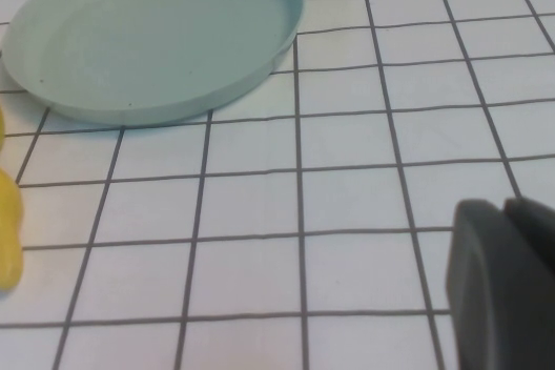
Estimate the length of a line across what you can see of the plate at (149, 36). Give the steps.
True span ~ 17.7 cm
Edges: (6, 70), (303, 1)
Span in the image = sqrt((303 - 6)**2 + (70 - 1)**2) = 305 px
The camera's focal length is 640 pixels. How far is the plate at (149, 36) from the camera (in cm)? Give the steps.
Depth = focal length * true span / span in the image = 640 * 17.7 / 305 = 37.1 cm
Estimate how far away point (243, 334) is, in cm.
24.3
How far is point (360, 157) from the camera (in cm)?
30.4
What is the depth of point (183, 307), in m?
0.255
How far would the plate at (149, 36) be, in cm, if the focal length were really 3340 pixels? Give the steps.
Depth = focal length * true span / span in the image = 3340 * 17.7 / 305 = 193.8 cm
